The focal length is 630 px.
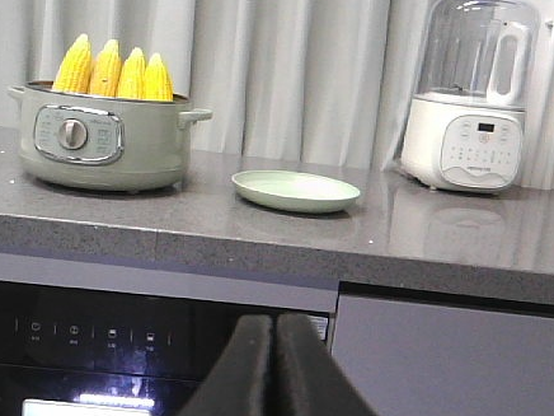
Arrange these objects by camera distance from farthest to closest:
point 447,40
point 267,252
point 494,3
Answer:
point 447,40, point 494,3, point 267,252

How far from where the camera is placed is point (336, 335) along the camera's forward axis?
79.7 cm

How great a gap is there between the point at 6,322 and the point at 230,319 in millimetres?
275

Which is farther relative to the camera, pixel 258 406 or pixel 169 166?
pixel 169 166

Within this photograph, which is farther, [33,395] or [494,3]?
[494,3]

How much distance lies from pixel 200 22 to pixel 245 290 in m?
0.728

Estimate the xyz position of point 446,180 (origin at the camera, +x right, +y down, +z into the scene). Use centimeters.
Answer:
(31.3, -5.1, 117.5)

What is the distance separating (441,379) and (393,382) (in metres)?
0.061

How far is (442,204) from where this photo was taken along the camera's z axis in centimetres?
109.5

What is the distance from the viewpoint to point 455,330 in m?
0.791

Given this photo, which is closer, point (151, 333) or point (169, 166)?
point (151, 333)

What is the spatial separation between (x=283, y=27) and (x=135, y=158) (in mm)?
590

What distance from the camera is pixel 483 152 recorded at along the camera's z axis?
45.55 inches

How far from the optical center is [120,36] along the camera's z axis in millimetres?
1302

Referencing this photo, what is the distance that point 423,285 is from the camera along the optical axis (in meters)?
0.766

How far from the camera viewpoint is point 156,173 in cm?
88.4

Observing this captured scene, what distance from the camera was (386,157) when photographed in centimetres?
137.0

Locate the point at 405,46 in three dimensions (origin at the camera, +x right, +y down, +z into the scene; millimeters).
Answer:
(268, -336, 1323)

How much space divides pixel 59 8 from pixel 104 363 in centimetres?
79.8

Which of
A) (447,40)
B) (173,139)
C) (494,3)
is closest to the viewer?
(173,139)

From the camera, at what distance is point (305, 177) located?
1044 millimetres

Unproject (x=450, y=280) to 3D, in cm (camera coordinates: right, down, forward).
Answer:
(20.8, 8.7, 76.5)

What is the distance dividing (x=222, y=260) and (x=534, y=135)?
2.900 ft
